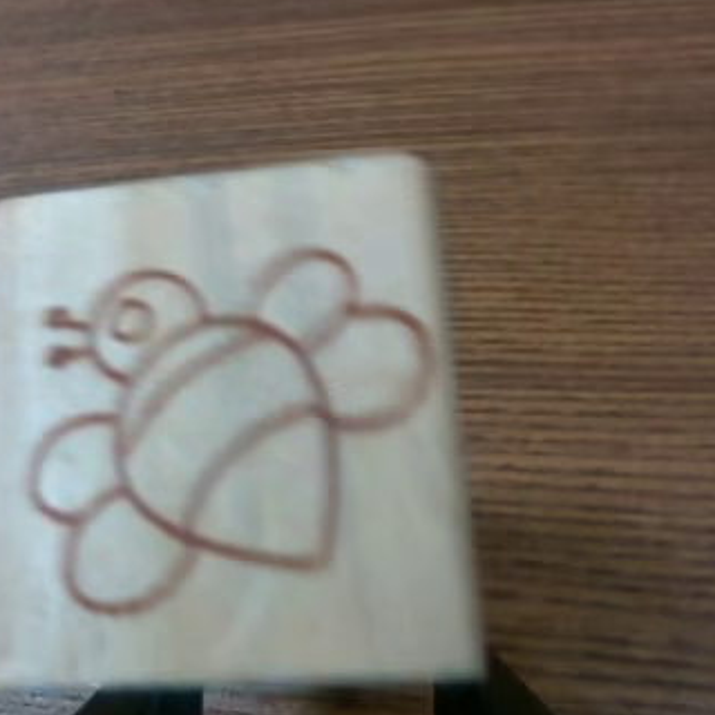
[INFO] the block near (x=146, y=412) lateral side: Left
